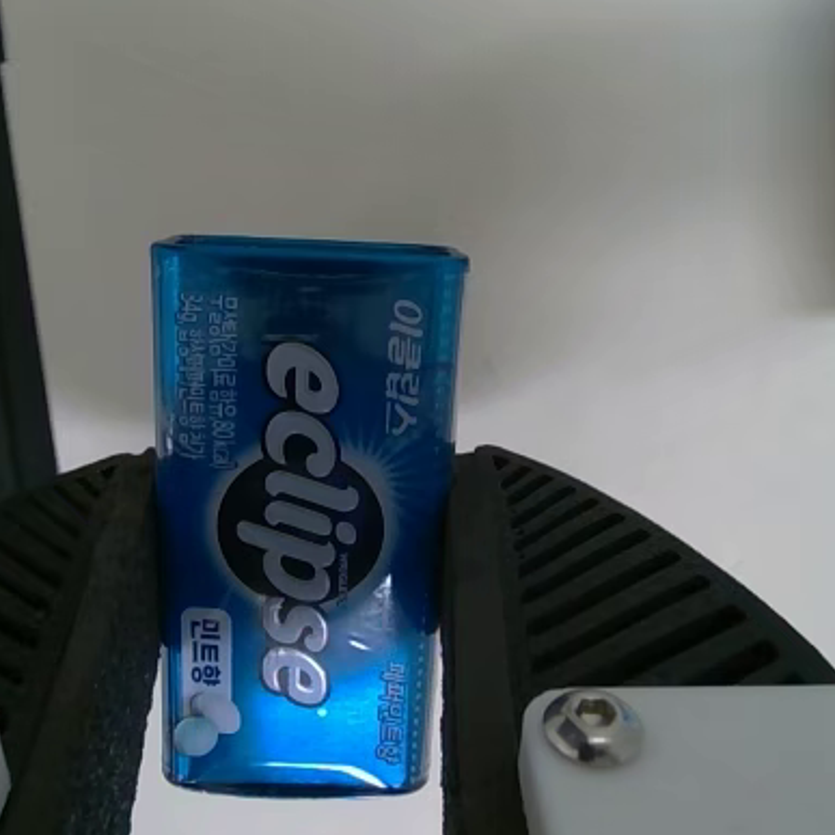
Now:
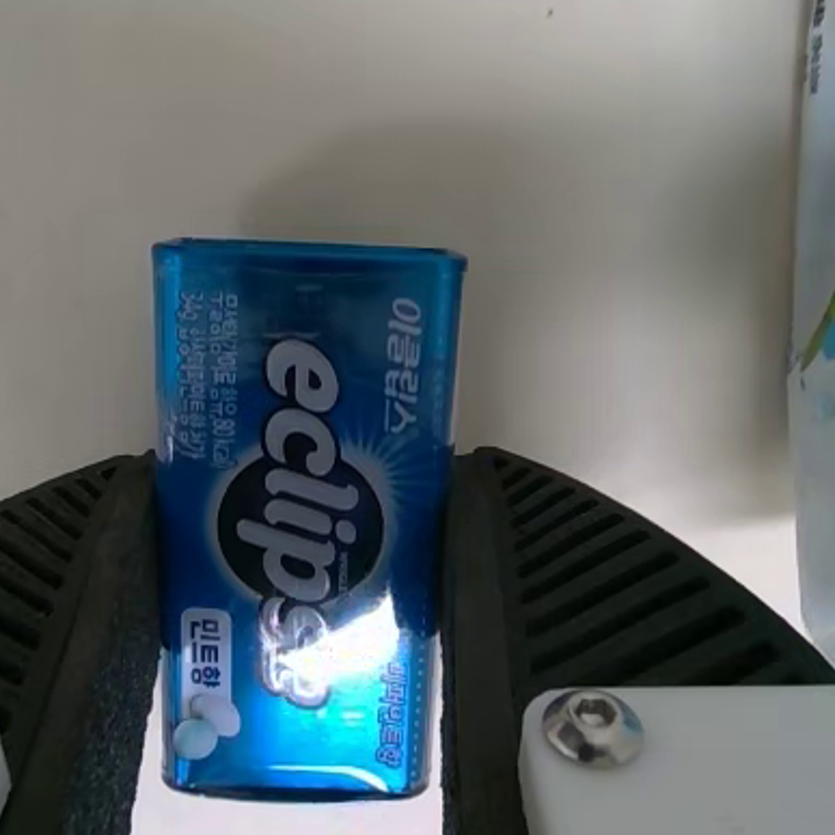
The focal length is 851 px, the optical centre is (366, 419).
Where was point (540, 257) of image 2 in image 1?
[666, 81]
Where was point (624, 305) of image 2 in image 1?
[735, 121]
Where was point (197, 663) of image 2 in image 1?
moved
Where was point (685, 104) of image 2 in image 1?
out of view
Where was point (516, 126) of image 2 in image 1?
out of view
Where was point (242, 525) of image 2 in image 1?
moved
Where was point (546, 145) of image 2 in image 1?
out of view
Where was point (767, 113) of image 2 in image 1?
out of view
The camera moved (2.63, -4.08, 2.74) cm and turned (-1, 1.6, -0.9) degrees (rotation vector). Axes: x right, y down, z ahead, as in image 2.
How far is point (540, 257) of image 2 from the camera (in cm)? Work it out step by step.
Match in image 1: (666, 81)
Lens distortion: small
With the camera's turn undone = (666, 81) rotated by (1, -1.6, 0.9) degrees = (647, 72)
Parallax in y = 72 − 257 = -185 px
Pixels from centre = 72 − 419 = -347 px
Depth = (focal length × move down − pixels from centre × move ahead) / parallax = (851 × (-4.08) − (-347) × 2.74) / (-185) = (-3472.08 − (-950.78)) / (-185) = -2521.3 / (-185) = 13.6 cm
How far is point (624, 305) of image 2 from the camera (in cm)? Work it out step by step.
Match in image 1: (735, 121)
Lens distortion: small
With the camera's turn undone = (735, 121) rotated by (1, -1.6, 0.9) degrees = (714, 113)
Parallax in y = 113 − 305 = -192 px
Pixels from centre = 113 − 419 = -306 px
Depth = (focal length × move down − pixels from centre × move ahead) / parallax = (851 × (-4.08) − (-306) × 2.74) / (-192) = (-3472.08 − (-838.44)) / (-192) = -2633.64 / (-192) = 13.7 cm
